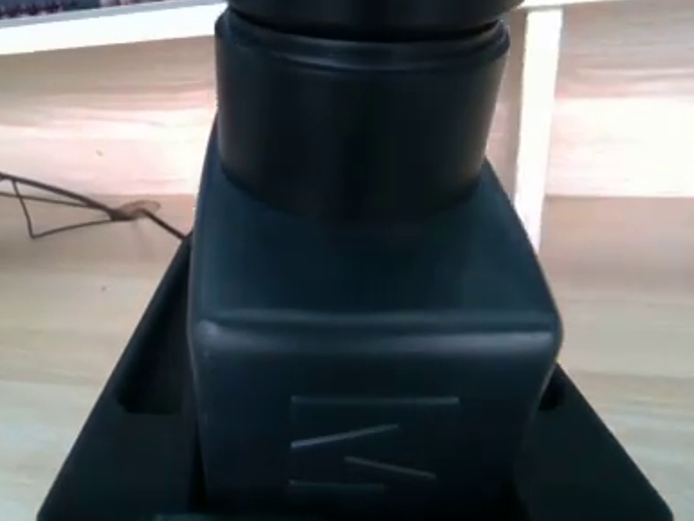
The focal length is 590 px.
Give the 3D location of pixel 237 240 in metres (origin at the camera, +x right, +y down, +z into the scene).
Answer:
(-0.011, -0.002, 0.059)

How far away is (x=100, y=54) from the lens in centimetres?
49.3

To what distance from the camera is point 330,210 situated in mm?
62

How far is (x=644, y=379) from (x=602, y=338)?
0.034 m

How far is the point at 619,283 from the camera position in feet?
1.196

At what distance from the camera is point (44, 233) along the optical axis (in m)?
0.487

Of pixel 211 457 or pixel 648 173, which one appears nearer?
pixel 211 457

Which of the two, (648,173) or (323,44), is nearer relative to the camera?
(323,44)

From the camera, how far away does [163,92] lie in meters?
0.500

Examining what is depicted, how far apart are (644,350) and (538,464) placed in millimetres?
270

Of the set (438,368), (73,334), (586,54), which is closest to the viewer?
(438,368)

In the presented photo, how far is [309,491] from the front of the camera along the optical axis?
2.55 inches

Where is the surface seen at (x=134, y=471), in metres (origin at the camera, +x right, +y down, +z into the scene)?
(-0.025, 0.025, 0.068)

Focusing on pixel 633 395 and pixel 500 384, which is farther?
pixel 633 395

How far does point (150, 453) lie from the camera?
0.229 ft

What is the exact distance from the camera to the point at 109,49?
0.489m

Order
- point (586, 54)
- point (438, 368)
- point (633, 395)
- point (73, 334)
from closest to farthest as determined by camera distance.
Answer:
point (438, 368), point (633, 395), point (73, 334), point (586, 54)

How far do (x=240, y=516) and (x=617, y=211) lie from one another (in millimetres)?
436

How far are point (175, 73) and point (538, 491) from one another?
49.1 cm

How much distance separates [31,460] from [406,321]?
272 millimetres

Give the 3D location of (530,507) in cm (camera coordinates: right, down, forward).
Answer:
(2.0, 2.7, 6.8)

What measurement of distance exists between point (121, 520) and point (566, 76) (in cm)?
43.6

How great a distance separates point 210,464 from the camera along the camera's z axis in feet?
0.202
